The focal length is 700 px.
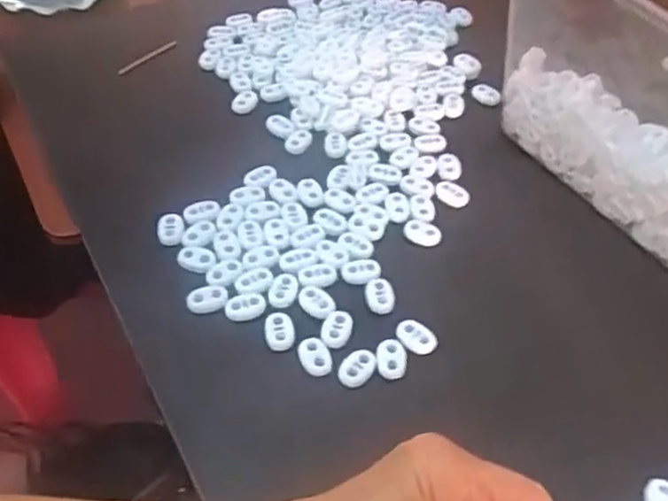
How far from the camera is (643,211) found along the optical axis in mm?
415

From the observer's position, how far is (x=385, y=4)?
597 mm

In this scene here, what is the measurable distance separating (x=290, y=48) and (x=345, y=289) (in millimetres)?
234

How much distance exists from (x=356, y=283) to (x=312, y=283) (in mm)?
26

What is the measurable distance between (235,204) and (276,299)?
0.076 metres

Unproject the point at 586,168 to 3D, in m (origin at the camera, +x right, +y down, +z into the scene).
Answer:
(0.158, -0.051, 0.436)

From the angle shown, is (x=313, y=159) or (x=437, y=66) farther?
(x=437, y=66)

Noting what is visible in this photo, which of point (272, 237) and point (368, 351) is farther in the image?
point (272, 237)

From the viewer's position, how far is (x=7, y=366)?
1.021 meters

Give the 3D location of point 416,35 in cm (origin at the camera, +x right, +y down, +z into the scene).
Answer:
(6.7, -17.3, 56.0)

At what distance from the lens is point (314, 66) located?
515 millimetres

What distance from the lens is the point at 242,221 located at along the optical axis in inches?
16.61

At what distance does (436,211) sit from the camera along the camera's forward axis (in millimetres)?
440

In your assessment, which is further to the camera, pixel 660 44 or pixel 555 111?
pixel 660 44

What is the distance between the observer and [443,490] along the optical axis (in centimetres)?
23.8

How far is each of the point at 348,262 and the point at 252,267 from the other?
5.6cm

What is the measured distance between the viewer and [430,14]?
1.924 feet

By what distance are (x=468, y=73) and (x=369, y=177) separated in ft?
0.465

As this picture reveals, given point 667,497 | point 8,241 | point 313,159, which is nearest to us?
point 667,497

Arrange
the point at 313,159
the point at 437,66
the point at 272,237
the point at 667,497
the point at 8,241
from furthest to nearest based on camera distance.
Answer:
the point at 8,241 > the point at 437,66 > the point at 313,159 > the point at 272,237 > the point at 667,497

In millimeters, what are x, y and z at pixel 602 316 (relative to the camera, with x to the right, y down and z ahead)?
(189, 46, 488)

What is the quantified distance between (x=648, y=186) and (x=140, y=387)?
2.799 feet

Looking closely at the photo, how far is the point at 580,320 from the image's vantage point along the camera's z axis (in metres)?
0.494
